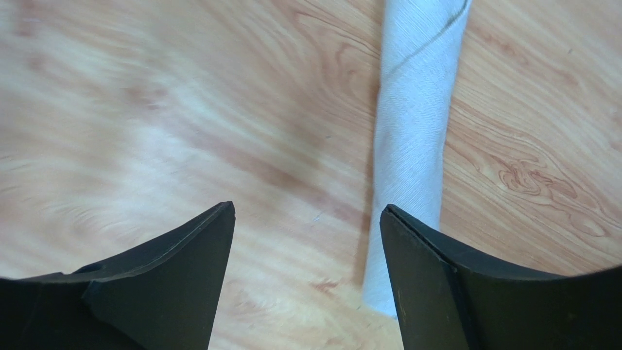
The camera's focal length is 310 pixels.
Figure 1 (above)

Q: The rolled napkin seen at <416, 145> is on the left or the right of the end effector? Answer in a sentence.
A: I'm going with right.
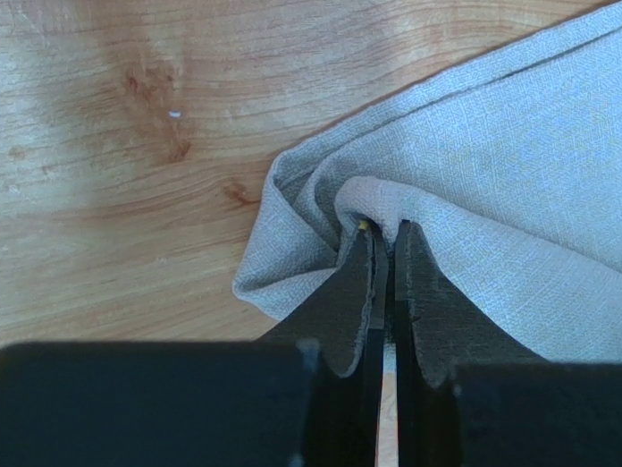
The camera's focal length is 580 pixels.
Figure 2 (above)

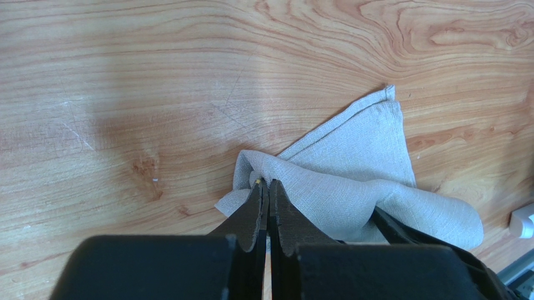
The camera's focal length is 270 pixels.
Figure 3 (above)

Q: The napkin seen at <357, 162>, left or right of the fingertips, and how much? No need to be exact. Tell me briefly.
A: Should be 7 cm to the right.
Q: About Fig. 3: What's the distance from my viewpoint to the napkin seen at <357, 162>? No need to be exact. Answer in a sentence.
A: It's 22 cm away.
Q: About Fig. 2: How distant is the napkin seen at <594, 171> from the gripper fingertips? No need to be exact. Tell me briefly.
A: roughly 9 cm
